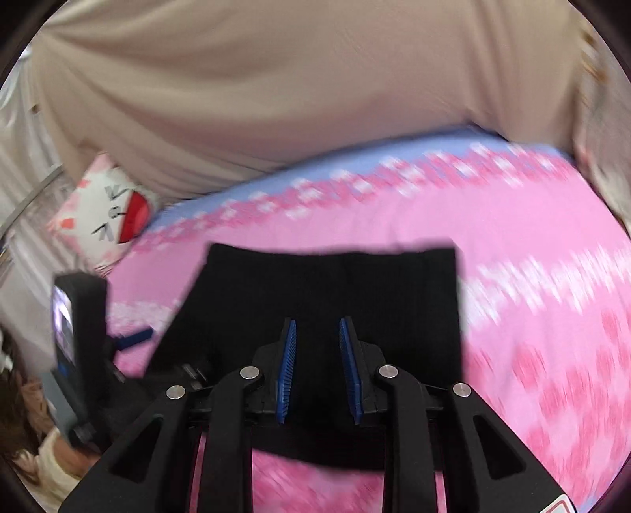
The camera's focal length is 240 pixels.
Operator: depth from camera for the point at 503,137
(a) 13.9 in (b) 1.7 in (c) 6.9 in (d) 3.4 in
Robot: (a) 13.9 in
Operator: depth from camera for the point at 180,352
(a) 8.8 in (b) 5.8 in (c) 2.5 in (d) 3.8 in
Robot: (a) 8.8 in
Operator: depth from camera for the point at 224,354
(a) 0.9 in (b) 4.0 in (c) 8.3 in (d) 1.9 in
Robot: (c) 8.3 in
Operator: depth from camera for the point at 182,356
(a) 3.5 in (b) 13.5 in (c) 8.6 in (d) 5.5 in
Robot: (c) 8.6 in
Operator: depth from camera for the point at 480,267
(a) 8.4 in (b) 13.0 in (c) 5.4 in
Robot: (a) 8.4 in
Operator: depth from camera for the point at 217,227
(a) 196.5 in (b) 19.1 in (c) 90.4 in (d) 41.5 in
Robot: (b) 19.1 in
